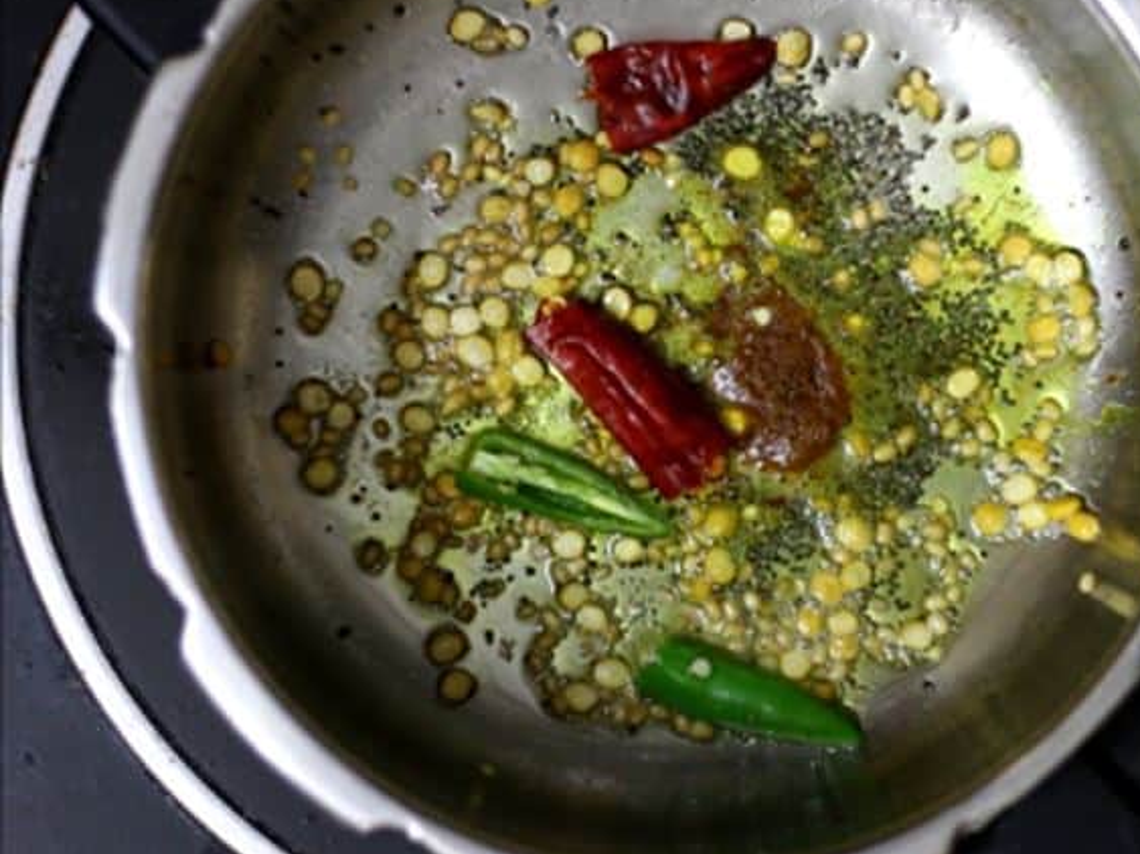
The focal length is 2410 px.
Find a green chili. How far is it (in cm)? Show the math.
Position in the image: (740, 695)
Opposite edges: (646, 664), (859, 735)
Size in the image = √((859 - 646)² + (735 - 664)²) = 225 px
Real size ≈ 4.1 cm
Depth = focal length · real size / size in the image = 2410 · 4.1 / 225 = 43.9 cm
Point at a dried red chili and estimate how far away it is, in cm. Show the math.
Position in the image: (634, 395)
Opposite edges: (543, 306), (713, 476)
Size in the image = √((713 - 543)² + (476 - 306)²) = 240 px
Real size ≈ 4.4 cm
Depth = focal length · real size / size in the image = 2410 · 4.4 / 240 = 44.2 cm
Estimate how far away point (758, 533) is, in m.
0.447
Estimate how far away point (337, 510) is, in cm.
44.5
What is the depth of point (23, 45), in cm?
43.3
